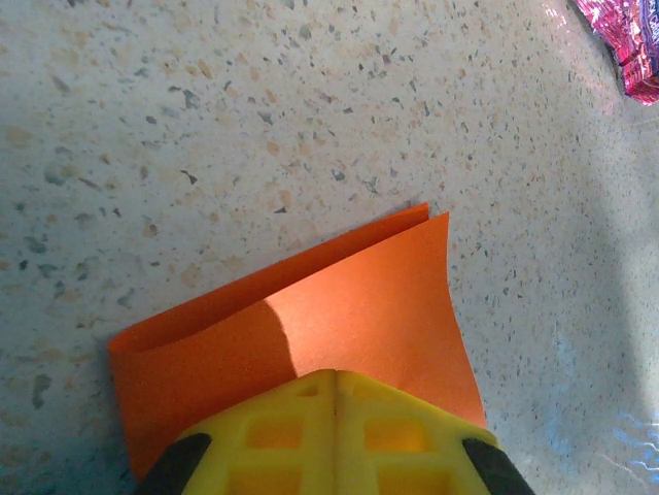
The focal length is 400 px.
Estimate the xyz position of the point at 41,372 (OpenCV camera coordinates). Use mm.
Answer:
(-45, 20, 62)

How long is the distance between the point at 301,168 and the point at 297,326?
0.120 ft

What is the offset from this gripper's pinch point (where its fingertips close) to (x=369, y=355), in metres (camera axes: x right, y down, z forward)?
(0.009, -0.006, 0.011)

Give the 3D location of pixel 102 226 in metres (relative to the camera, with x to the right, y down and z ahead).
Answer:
(-0.039, -0.004, 0.068)

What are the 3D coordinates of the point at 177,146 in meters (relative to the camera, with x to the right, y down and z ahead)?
(-0.029, -0.019, 0.076)

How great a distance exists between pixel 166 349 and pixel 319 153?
2.21 inches

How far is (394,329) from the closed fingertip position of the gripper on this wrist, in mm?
27

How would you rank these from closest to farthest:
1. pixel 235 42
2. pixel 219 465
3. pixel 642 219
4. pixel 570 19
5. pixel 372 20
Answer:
pixel 219 465
pixel 235 42
pixel 372 20
pixel 570 19
pixel 642 219

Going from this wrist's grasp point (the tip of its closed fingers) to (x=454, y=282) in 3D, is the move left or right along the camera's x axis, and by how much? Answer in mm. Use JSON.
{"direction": "right", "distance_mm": 41}

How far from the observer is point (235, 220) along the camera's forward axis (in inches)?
3.30

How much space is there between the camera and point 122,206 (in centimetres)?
7.0

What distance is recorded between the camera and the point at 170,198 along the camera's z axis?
7.5cm

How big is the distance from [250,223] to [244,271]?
1.0 centimetres

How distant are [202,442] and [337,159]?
2.75 inches

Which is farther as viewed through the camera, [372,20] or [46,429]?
[372,20]

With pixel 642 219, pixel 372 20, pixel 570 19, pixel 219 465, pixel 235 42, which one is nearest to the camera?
pixel 219 465

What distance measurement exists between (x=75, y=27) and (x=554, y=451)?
229 mm

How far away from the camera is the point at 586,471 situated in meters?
0.209

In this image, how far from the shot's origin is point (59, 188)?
0.064 meters

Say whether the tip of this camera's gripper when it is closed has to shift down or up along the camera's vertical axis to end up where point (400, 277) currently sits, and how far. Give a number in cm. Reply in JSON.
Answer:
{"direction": "up", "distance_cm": 2.6}

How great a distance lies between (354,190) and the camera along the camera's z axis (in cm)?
10.6

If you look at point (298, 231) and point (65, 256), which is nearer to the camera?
point (65, 256)

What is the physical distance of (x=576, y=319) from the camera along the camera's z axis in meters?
0.204

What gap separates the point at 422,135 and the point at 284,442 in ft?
0.314

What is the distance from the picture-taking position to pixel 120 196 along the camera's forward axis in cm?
7.0

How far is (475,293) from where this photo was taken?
14.3 cm

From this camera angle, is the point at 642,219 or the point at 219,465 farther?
the point at 642,219
